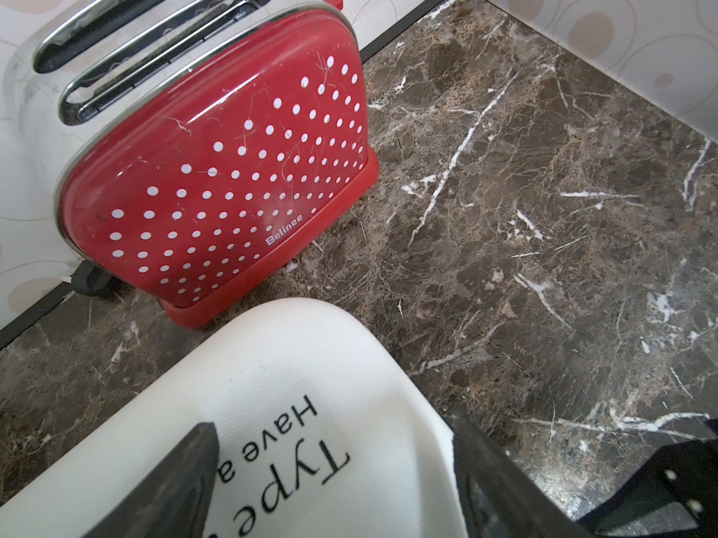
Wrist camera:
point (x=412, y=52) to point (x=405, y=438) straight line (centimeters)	48
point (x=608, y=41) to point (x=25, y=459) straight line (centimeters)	86
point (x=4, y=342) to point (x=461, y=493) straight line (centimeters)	49
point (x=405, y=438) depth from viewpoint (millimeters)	98
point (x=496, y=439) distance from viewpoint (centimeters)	29
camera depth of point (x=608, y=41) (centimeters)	46
